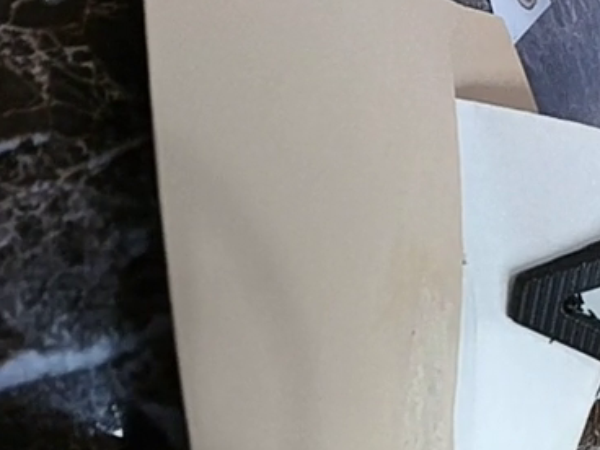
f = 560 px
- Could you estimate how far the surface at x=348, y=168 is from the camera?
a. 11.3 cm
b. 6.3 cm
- a. 11.3 cm
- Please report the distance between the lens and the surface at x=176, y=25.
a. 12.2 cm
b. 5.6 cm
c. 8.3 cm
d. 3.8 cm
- c. 8.3 cm
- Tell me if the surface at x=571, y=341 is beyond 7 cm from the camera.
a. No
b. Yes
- b. Yes
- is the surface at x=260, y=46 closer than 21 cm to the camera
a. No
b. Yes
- b. Yes
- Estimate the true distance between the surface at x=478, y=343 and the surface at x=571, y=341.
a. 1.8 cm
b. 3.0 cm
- b. 3.0 cm
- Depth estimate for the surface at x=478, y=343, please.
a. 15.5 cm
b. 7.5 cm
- a. 15.5 cm
